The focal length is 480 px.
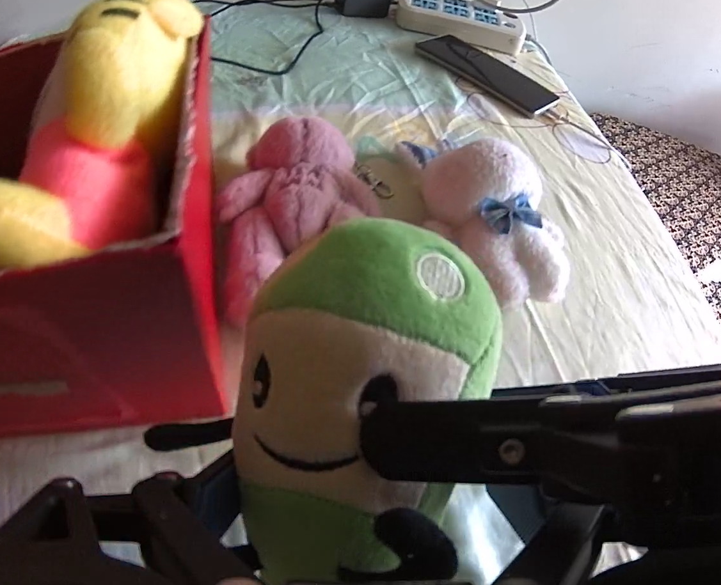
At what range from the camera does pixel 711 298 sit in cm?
51.7

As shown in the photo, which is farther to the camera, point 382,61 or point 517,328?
point 382,61

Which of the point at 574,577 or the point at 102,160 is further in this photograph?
the point at 102,160

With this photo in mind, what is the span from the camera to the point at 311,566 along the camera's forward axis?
107 mm

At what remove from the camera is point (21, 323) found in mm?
132

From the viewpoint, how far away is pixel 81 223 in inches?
5.24

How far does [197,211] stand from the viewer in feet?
0.579

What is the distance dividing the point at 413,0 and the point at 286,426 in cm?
58.8

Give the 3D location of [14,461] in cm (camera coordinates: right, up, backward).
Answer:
(-18.4, -8.3, -19.0)

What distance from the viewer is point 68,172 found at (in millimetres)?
139

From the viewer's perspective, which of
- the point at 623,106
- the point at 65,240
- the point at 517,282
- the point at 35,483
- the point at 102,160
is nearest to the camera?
the point at 65,240

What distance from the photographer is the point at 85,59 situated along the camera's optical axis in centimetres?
13.6

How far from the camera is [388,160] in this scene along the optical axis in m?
0.363

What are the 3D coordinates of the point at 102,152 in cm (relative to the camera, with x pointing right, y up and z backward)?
(-9.5, 5.4, -15.3)

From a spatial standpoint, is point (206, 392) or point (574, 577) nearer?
point (574, 577)

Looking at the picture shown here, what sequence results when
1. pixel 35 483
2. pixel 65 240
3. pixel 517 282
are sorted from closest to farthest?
pixel 65 240 → pixel 35 483 → pixel 517 282

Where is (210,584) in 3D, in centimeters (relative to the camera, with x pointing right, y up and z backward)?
(-2.3, -4.3, -5.9)

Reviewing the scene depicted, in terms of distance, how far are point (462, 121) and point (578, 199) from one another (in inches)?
5.01

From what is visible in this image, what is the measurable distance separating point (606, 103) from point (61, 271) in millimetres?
923

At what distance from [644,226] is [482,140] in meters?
0.202

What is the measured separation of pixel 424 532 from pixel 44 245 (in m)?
0.132

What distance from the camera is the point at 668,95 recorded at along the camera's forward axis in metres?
0.751

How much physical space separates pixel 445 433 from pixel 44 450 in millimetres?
217
